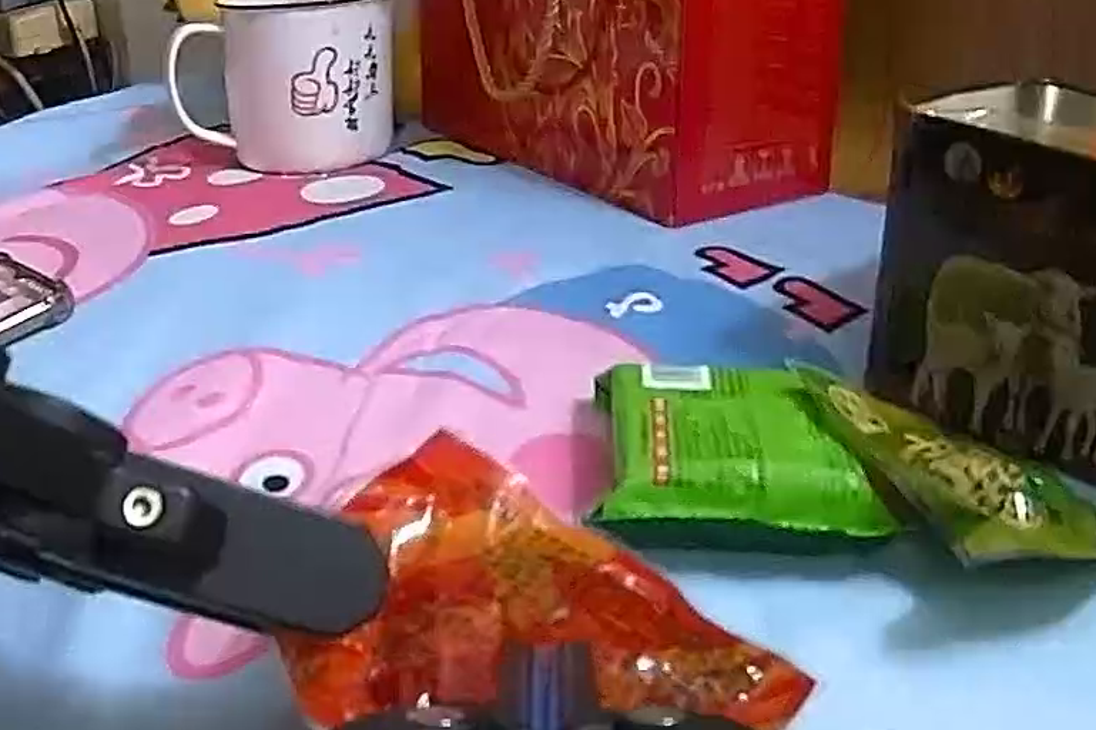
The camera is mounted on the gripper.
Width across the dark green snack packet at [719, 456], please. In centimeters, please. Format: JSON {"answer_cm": 5.6}
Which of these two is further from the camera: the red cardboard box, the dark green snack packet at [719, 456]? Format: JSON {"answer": "red cardboard box"}
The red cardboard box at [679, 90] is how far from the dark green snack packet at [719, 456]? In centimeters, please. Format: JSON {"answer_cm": 21.9}
